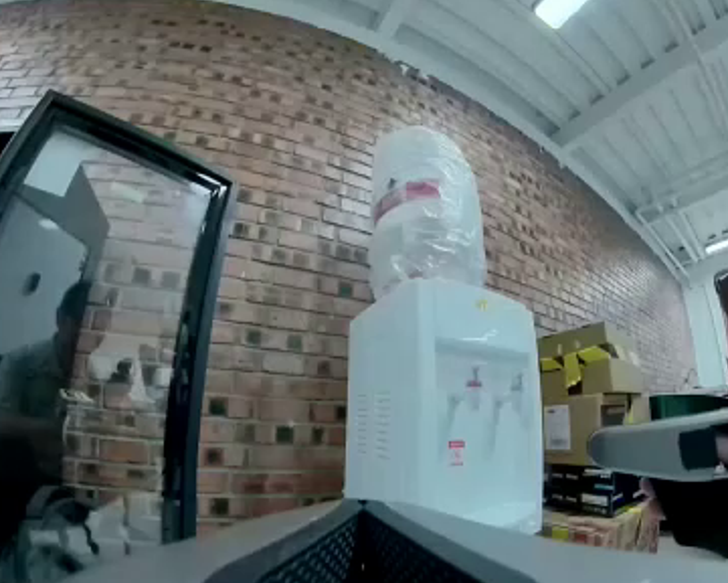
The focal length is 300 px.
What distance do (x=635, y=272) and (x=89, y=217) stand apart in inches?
139.27

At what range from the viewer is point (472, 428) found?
1.502 ft

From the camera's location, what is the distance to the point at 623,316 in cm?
186.6

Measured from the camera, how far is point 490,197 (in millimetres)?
1441

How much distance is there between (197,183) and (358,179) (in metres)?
0.676

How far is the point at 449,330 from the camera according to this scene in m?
0.464

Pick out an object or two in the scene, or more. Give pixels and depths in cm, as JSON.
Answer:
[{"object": "dispenser", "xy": [443, 403], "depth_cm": 44.9}]

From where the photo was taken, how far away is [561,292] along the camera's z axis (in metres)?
1.474

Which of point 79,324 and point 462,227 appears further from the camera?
point 462,227

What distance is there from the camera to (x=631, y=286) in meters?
2.160

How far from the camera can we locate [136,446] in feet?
1.107

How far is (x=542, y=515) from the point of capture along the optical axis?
2.366 ft

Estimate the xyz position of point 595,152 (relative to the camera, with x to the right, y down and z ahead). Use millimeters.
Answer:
(2237, -1445, 2549)

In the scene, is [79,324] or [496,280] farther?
[496,280]

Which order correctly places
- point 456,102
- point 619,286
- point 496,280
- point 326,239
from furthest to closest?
point 619,286 → point 456,102 → point 496,280 → point 326,239

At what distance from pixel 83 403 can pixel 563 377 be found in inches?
48.56

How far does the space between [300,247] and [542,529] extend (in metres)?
1.092

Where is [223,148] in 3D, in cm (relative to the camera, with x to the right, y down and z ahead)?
(-43.8, -46.6, 90.4)
